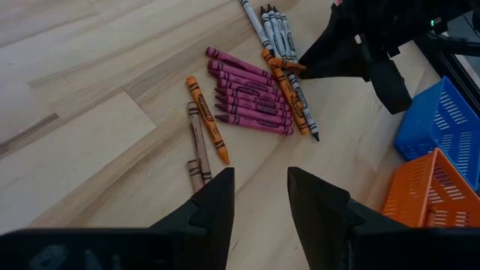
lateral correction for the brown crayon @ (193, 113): left by 5.5 cm
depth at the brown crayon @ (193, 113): 22.8 cm
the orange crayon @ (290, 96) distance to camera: 28.7 cm
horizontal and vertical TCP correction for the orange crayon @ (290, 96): right by 4.7 cm and up by 0.3 cm
